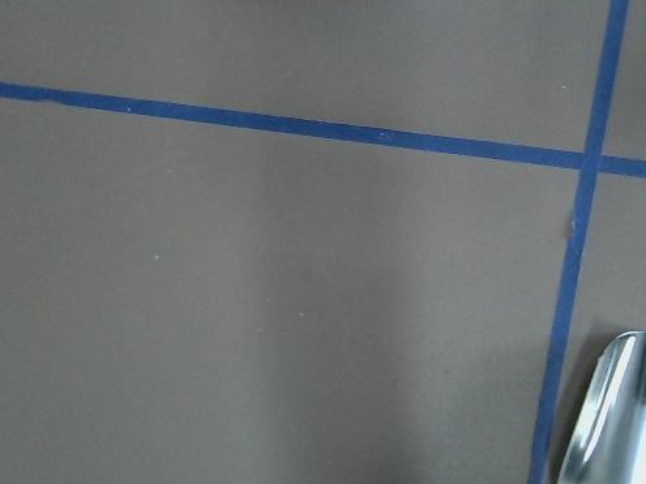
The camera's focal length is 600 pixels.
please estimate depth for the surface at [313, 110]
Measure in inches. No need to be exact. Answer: 14
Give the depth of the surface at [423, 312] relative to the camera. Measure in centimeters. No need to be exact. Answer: 37
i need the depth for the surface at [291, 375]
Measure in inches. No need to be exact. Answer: 15
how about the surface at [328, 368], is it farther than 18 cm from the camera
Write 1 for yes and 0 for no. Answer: 1
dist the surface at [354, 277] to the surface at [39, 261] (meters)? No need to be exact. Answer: 0.21
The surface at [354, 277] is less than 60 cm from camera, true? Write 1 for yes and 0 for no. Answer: 1
